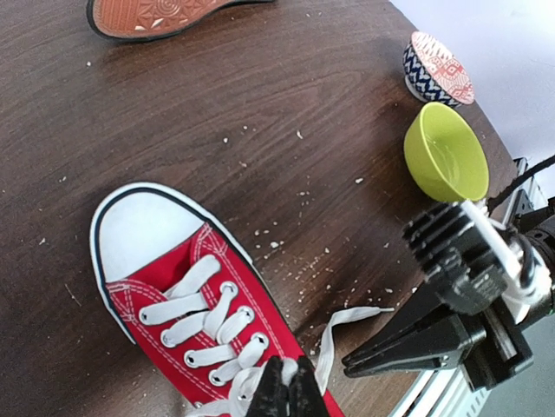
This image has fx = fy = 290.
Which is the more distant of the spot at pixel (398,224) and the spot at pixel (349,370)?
The spot at pixel (398,224).
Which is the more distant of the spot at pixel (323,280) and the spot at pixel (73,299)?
The spot at pixel (323,280).
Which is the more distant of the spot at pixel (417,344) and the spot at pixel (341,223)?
The spot at pixel (341,223).
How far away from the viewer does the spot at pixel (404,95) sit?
331 mm.
